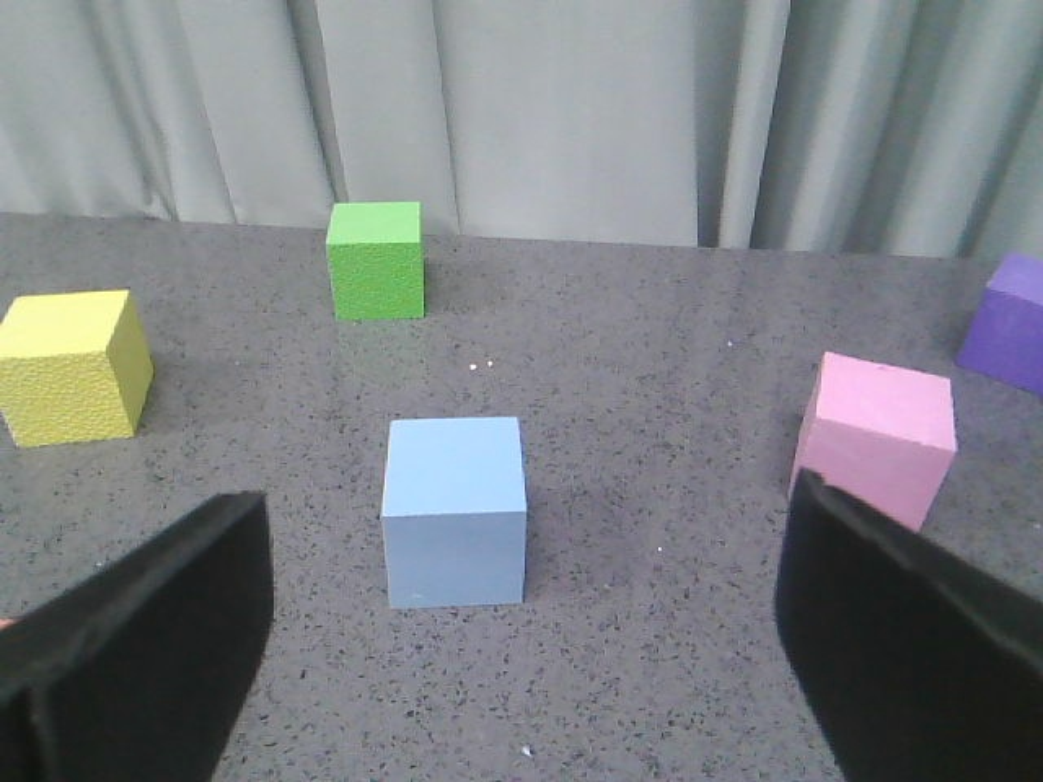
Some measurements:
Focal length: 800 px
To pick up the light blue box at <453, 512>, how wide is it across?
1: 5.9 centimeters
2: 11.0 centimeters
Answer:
1
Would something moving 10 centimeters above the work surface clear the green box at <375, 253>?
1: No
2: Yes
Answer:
2
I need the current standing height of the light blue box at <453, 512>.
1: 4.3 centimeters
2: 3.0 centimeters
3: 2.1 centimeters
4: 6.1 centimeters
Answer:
4
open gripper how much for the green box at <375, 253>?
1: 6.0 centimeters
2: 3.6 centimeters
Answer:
1
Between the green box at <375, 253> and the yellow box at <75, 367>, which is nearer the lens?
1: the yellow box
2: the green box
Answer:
1
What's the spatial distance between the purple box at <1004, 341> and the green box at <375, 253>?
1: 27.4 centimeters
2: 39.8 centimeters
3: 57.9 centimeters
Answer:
2
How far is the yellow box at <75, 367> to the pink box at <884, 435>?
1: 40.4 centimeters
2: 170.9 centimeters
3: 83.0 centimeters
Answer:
1
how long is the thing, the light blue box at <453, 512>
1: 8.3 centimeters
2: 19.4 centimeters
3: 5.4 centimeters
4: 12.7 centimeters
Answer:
1
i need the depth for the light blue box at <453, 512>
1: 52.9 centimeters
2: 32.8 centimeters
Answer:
2
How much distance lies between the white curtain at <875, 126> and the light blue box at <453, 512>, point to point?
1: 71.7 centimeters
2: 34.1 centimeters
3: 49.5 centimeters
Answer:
3
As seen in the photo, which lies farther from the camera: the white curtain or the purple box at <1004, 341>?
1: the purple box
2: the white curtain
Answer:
2
